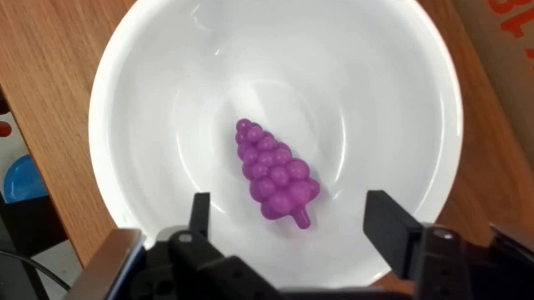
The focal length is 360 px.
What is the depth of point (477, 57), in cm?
27.1
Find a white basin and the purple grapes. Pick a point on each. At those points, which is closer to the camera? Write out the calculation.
White basin: pixel (113, 139), depth ≈ 21.0 cm
Purple grapes: pixel (278, 174), depth ≈ 23.7 cm
Depths: 21.0 < 23.7
Answer: white basin
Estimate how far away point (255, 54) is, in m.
0.252
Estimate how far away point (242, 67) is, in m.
0.257
